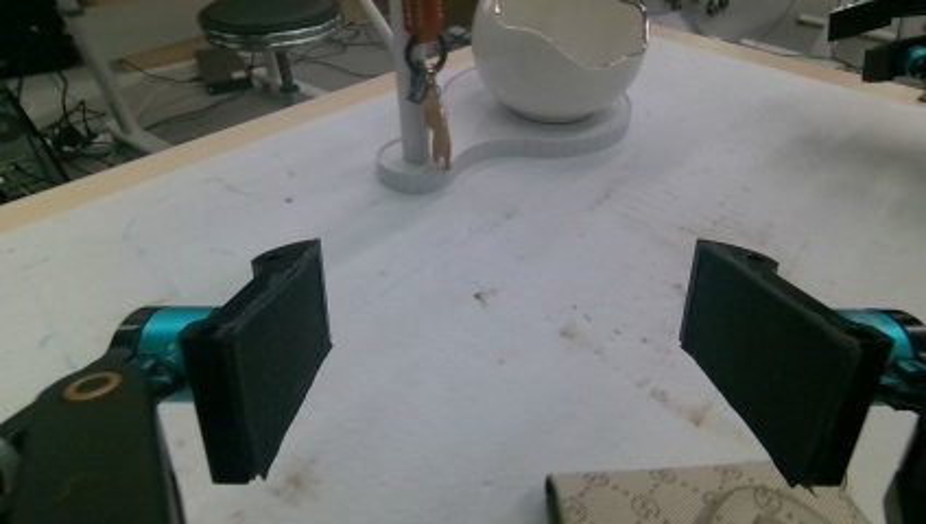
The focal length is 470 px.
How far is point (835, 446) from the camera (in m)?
0.068
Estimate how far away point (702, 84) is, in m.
0.496
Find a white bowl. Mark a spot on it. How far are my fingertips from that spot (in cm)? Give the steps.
Where the fingertips would meet: pixel (506, 288), depth ≈ 11.2 cm
White bowl: pixel (558, 49), depth ≈ 31.8 cm
Ahead = object depth − fingertip depth = 31.8 − 11.2 = 20.6 cm
Right of the fingertips ≈ 5.5 cm
Down from the fingertips ≈ -14.9 cm
Straight-line distance = √(ahead² + right² + down²) = √(20.6² + 5.5² + (-14.9)²) = 26.0 cm
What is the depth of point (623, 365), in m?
0.227
